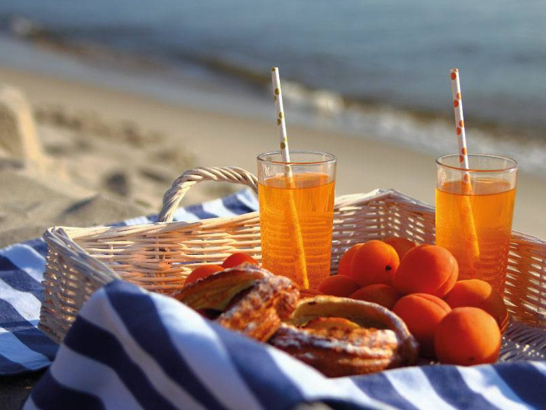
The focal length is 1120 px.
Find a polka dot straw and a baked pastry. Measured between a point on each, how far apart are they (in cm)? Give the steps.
Polka dot straw: at (289, 182), depth ≈ 97.8 cm
Baked pastry: at (345, 337), depth ≈ 81.5 cm
Gap across the image ≈ 12.3 cm
Depth gap = 97.8 - 81.5 = 16.3 cm
Total distance = √(gap across the image² + depth gap²) = √(12.3² + 16.3²) = 20.4 cm
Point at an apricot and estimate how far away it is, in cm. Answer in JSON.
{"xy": [467, 337], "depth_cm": 84.3}
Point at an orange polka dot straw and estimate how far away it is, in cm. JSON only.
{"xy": [467, 175], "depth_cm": 95.4}
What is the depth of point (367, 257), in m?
0.962
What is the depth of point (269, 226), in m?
1.001
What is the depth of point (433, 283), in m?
0.914
